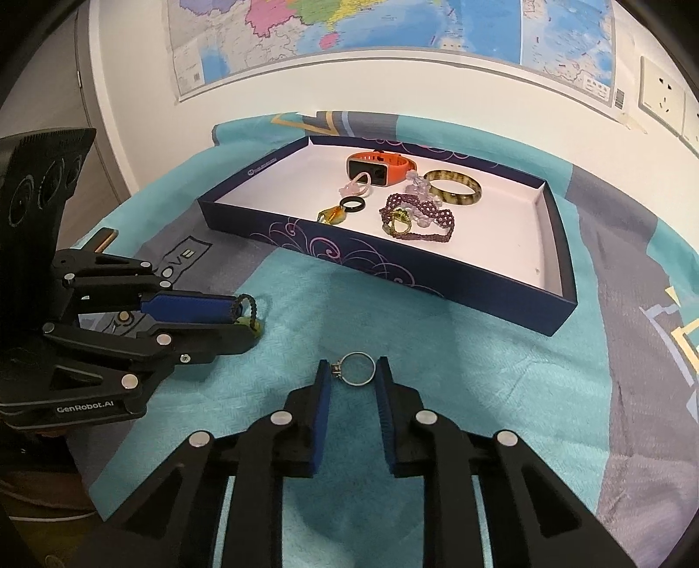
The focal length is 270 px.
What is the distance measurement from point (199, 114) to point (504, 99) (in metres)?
0.667

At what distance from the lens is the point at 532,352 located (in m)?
0.124

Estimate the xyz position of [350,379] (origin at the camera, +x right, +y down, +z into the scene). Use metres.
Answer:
(0.000, 0.038, 0.126)

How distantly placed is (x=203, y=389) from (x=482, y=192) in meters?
0.275

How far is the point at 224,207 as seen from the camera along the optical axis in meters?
0.190

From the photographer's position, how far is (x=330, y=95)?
339mm

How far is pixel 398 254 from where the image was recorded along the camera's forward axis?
5.67 inches

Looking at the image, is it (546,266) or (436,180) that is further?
(436,180)

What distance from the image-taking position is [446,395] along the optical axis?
0.381ft

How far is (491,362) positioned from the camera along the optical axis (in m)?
0.124

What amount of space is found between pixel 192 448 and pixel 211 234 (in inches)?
8.18

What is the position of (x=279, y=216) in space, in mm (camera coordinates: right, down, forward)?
(-47, -57, 167)

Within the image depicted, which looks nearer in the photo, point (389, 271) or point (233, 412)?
point (233, 412)

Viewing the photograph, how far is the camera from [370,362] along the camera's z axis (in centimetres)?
13.1

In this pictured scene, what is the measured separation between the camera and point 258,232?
0.631 feet

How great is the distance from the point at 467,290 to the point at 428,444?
0.310 feet

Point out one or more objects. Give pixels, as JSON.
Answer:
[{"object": "silver ring", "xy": [358, 369]}]

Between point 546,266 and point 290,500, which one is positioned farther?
point 546,266
